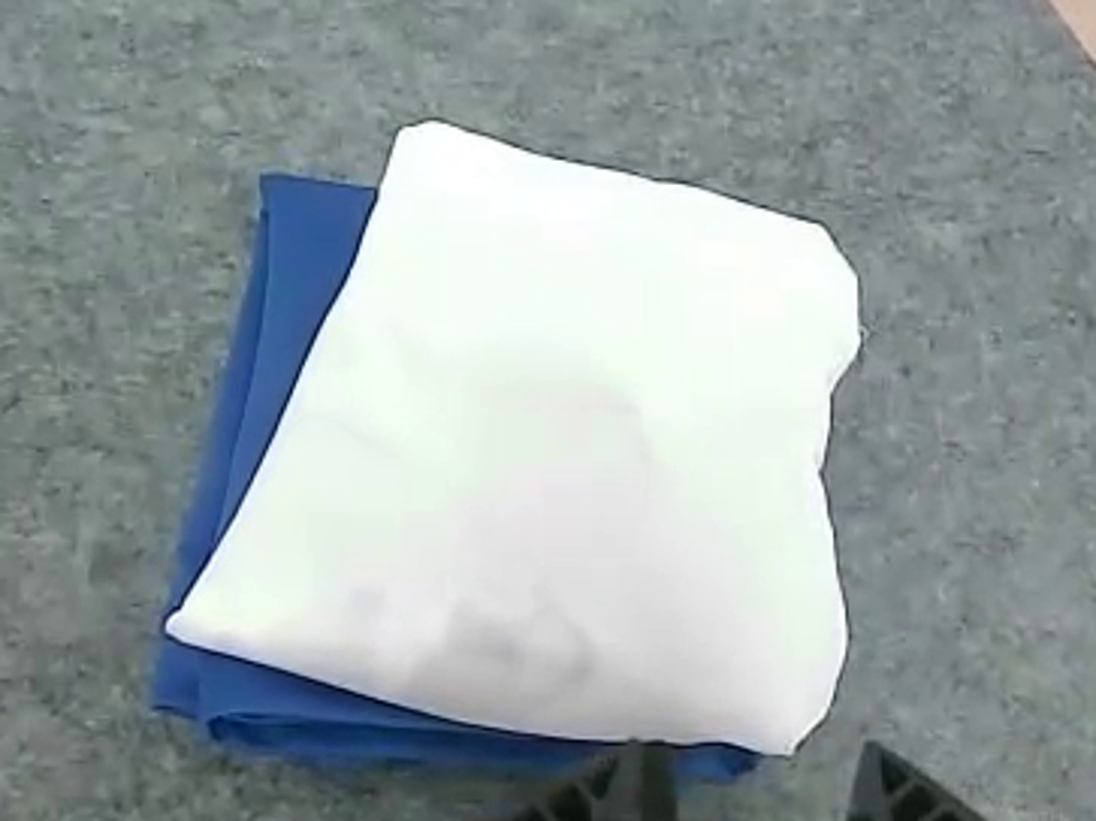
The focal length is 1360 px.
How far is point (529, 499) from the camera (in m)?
0.293
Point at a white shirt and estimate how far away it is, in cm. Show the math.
Position in the image: (554, 484)
Edge pixels: (300, 374), (831, 529)
Apparent span = √((831 - 300)² + (529 - 374)²) = 553 px
True span ≈ 12.1 cm
Depth = focal length · true span / apparent span = 1360 · 12.1 / 553 = 29.8 cm
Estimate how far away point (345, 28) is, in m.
0.363
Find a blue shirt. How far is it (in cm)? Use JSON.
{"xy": [282, 315], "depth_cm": 31.0}
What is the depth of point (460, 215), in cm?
31.6
